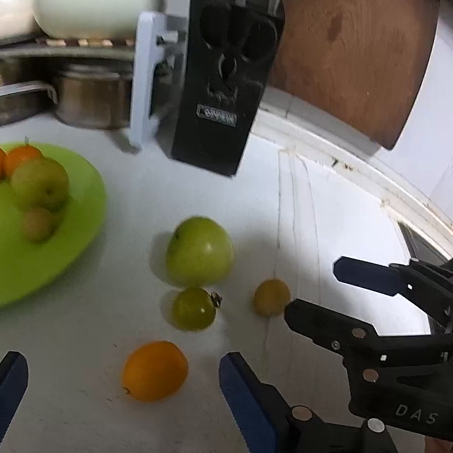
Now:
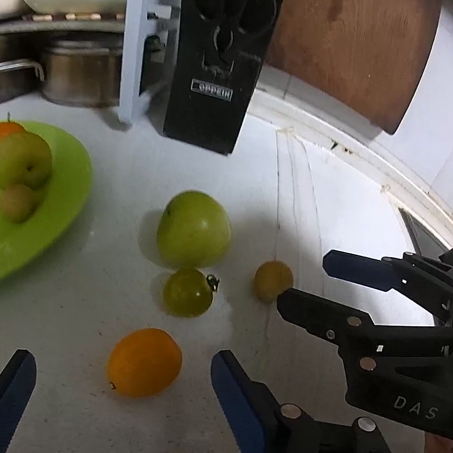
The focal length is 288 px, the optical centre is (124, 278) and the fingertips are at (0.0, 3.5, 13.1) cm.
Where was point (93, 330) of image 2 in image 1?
[108, 342]
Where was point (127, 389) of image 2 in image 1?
[141, 394]
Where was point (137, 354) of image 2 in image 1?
[149, 363]
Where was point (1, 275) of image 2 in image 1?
[24, 292]
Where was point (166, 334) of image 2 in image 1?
[174, 346]
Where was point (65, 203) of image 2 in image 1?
[81, 226]
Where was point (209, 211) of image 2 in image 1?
[213, 234]
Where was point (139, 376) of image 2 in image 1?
[151, 382]
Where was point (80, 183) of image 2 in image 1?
[95, 207]
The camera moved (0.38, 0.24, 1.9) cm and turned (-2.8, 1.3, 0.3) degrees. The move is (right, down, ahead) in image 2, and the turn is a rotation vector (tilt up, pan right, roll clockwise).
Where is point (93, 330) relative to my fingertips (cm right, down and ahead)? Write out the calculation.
Same point in image 1: (108, 342)
Lens distortion: small
Without the rotation = (108, 342) rotated by (2.8, -1.3, -0.3) degrees = (102, 328)
Shift in x = 102 − 93 = 9 px, too small to triangulate
Estimated depth ≈ 16.2 cm
Right of the camera = (x − centre x) × depth / focal length = (93 − 124) × 16.2 / 288 = -1.7 cm
Down from the camera = (y − centre y) × depth / focal length = (330 − 278) × 16.2 / 288 = 2.9 cm
Offset = (right, down, depth) − fingertips = (-1.7, 2.9, 16.2) − (0.0, 3.5, 13.1) = (-1.7, -0.6, 3.1) cm
If I closed now, would that point be between the fingertips? no
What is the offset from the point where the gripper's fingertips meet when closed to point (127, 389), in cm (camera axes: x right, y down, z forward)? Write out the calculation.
Same point in image 1: (141, 394)
Lens distortion: too large to triangulate
Estimated depth ≈ 12.7 cm
Right of the camera ≈ 0.2 cm
Down from the camera ≈ 5.2 cm
Offset = (right, down, depth) − fingertips = (0.2, 5.2, 12.7) − (0.0, 3.5, 13.1) = (0.2, 1.7, -0.4) cm
If I closed now, would that point be between the fingertips? maybe
